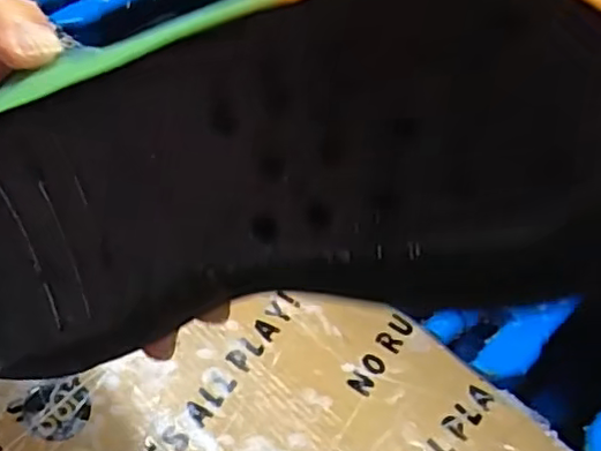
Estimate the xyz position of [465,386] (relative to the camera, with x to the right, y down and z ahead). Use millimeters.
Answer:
(82, 87, 397)

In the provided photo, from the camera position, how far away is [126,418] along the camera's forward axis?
333mm

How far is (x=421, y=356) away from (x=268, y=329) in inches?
3.29

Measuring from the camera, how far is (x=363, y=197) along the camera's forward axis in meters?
0.172

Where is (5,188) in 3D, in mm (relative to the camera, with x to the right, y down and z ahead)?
(-104, -13, 225)

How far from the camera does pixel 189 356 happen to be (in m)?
0.365

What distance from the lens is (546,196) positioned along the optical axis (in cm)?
14.8

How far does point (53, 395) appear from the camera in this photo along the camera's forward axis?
0.334 metres

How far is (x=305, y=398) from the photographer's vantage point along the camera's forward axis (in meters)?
0.367

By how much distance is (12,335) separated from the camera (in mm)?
245

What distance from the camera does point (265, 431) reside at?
1.151 ft

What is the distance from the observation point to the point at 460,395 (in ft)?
1.288

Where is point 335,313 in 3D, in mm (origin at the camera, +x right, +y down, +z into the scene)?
(15, 50, 403)

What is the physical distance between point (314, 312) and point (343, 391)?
0.048 m
